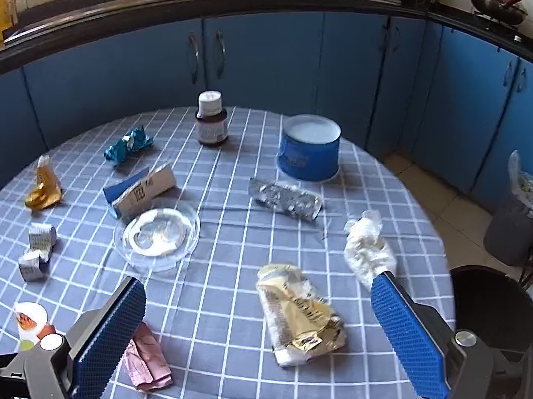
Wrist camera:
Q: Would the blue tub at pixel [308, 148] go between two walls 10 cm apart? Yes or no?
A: yes
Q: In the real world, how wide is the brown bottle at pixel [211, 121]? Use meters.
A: Around 0.043 m across.
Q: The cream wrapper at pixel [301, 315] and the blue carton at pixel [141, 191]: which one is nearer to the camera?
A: The cream wrapper is closest.
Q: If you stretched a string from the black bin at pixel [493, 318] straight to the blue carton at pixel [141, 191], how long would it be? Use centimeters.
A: Best guess: 53.7 cm.
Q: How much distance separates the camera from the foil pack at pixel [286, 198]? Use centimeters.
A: The foil pack at pixel [286, 198] sits about 31.2 cm away.
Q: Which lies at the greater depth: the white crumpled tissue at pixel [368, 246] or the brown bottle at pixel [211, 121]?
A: Looks like the brown bottle.
